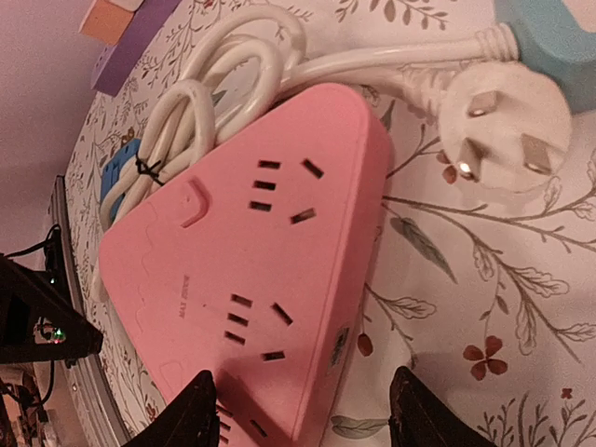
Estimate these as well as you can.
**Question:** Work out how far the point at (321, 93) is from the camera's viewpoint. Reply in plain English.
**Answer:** Seen from the camera, the point at (321, 93) lies at a depth of 3.4in.

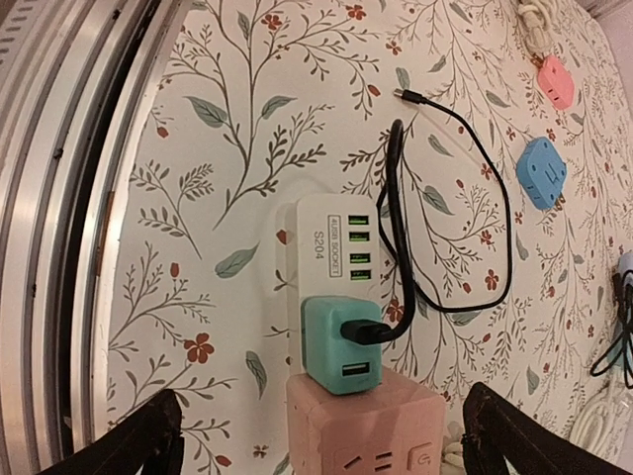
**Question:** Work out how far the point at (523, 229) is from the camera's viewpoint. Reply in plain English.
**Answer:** Seen from the camera, the point at (523, 229) lies at a depth of 10.7in.

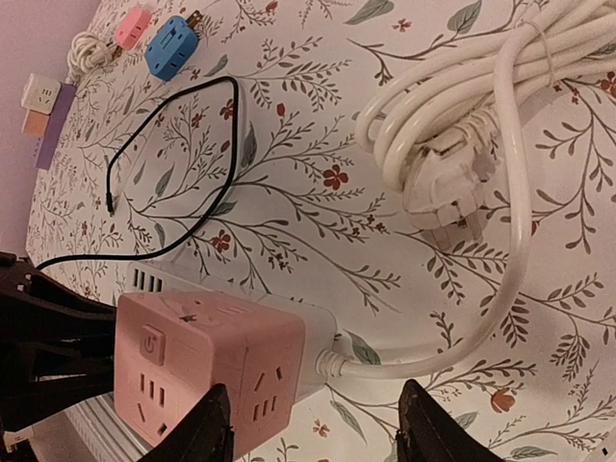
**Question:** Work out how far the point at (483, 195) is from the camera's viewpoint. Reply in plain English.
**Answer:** Seen from the camera, the point at (483, 195) lies at a depth of 5.4in.

